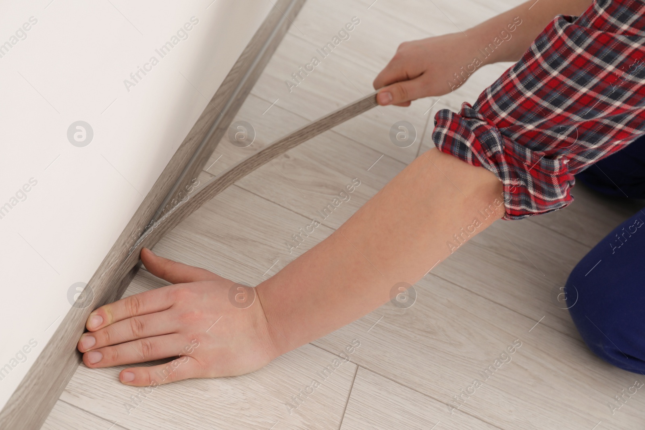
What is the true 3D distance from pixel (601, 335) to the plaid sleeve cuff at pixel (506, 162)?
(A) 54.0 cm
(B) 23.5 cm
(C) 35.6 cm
C
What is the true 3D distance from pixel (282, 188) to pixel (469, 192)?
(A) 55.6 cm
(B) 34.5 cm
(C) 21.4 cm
B
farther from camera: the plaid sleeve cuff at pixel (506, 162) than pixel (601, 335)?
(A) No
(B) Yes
A
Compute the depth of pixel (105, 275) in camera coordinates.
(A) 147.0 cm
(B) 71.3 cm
B
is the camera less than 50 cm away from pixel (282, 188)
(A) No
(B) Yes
A
